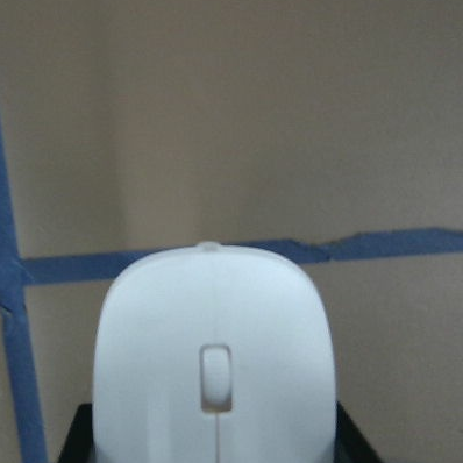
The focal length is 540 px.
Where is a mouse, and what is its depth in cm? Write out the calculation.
Position in the image: (215, 372)
Edges: (93, 377), (334, 377)
Size in pixels = 334 − 93 = 241 px
True size ≈ 5.9 cm
Depth = focal length × true size / size in pixels = 540 × 5.9 / 241 = 13.2 cm
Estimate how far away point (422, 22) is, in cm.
18.0
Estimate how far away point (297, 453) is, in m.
0.133
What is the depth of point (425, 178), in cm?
19.2
